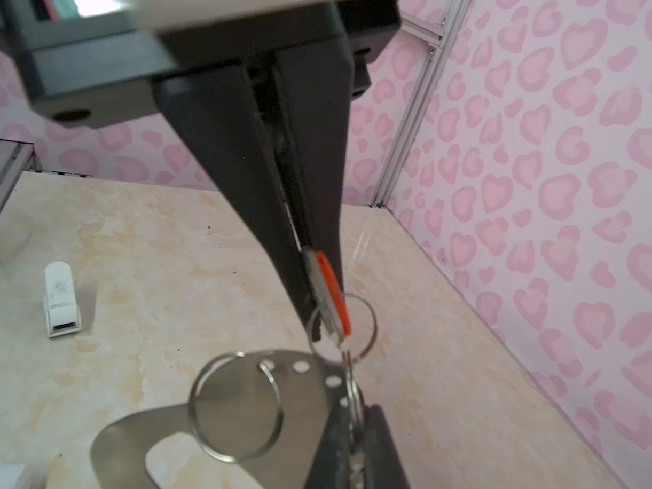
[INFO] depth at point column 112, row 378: 38.2 cm.
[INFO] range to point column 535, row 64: 59.9 cm.
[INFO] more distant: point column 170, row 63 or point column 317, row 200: Point column 317, row 200.
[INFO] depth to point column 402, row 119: 86.0 cm.
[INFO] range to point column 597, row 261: 50.9 cm.
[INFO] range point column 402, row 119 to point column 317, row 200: 83.2 cm.
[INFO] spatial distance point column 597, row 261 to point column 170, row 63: 61.9 cm.
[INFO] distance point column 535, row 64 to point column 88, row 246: 75.9 cm.
